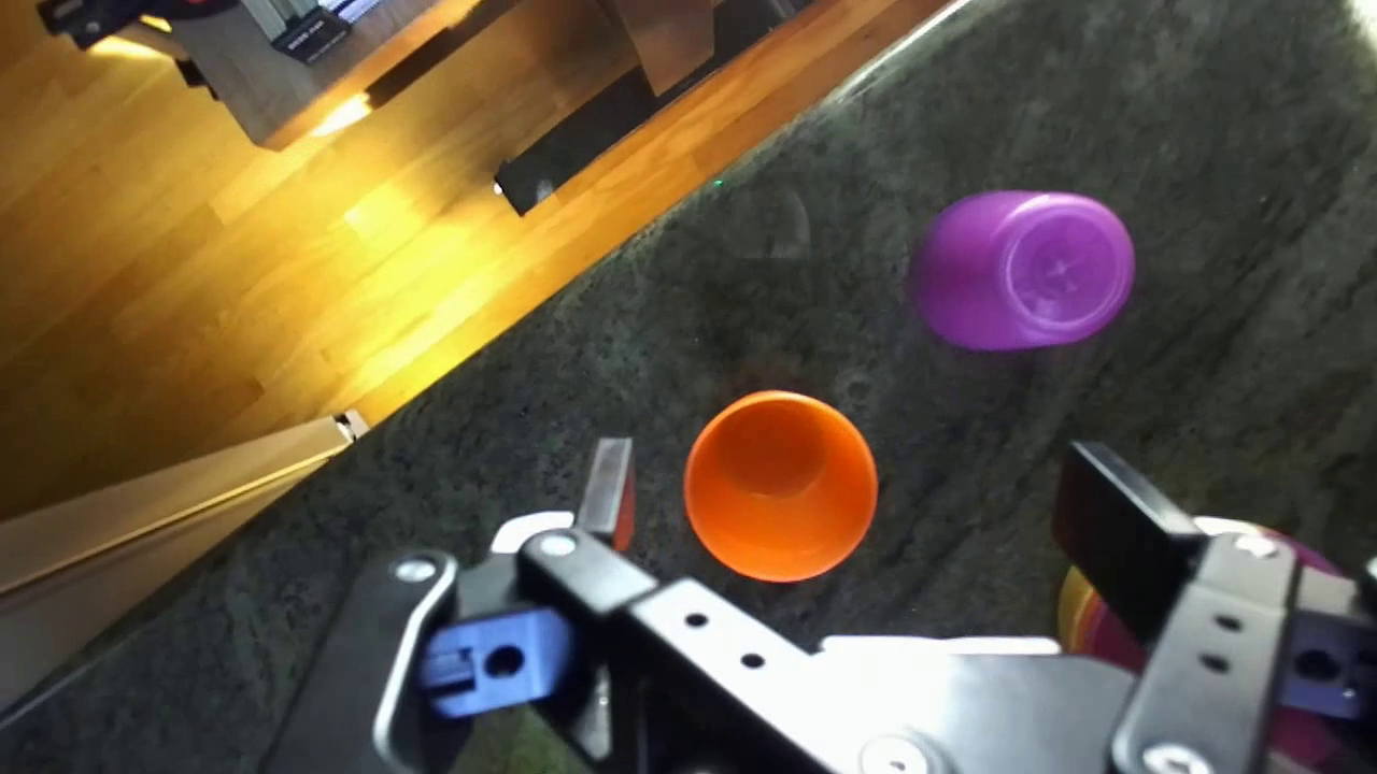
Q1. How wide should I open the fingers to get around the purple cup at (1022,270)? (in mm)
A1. 62

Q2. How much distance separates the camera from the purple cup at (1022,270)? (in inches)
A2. 11.8

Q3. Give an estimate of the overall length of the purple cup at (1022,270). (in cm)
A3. 10.2

